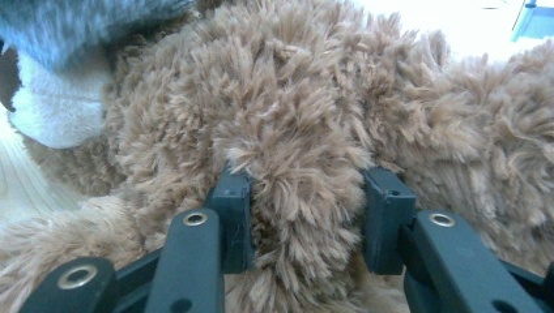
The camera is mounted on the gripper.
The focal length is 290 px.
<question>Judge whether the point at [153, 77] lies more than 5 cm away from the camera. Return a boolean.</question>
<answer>true</answer>
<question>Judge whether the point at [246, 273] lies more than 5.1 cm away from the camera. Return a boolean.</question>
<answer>true</answer>
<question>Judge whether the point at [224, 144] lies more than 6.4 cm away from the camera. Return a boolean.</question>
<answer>true</answer>
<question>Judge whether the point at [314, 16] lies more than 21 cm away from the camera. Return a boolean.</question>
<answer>false</answer>
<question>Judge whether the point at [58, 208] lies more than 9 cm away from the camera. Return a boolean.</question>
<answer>true</answer>
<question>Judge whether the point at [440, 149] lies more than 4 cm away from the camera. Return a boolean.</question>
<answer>true</answer>
